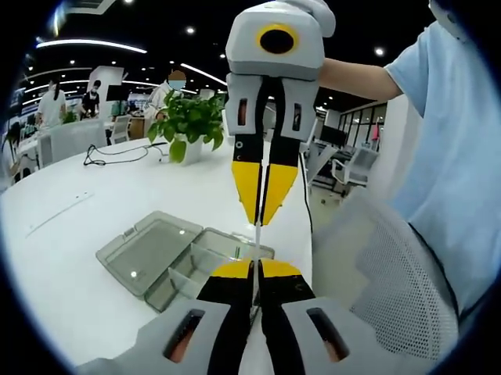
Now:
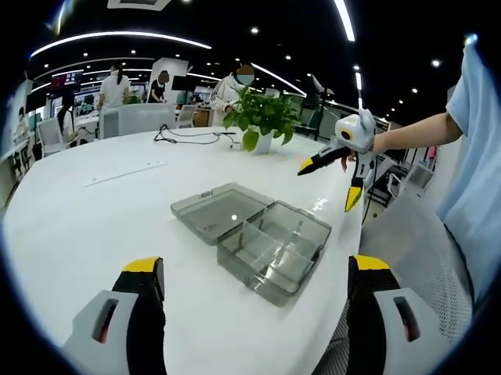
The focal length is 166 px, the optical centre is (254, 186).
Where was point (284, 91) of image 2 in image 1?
[219, 91]
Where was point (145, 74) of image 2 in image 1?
[82, 86]
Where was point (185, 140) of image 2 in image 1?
[114, 159]
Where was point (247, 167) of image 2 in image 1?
[176, 183]
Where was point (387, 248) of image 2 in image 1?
[344, 254]
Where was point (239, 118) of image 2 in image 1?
[165, 128]
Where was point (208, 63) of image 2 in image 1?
[143, 68]
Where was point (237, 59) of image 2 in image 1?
[172, 62]
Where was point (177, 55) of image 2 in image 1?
[113, 63]
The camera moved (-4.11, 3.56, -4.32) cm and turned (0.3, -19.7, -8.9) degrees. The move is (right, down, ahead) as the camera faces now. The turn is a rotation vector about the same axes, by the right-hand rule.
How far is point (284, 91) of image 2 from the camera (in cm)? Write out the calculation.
In image 1: (219, 91)
Lens distortion: too large to triangulate
Estimated depth ≈ 497.4 cm
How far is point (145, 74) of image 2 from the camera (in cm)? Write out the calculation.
In image 1: (82, 86)
Lens distortion: too large to triangulate
Estimated depth ≈ 368.3 cm
